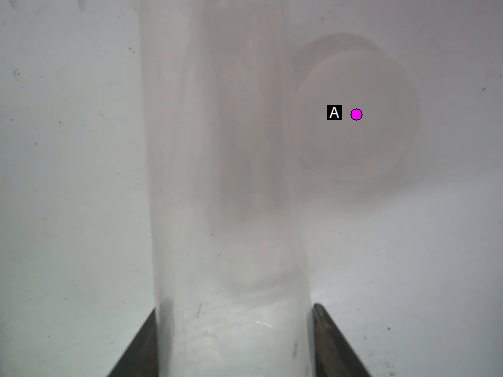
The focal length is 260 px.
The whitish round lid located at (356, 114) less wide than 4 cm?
no
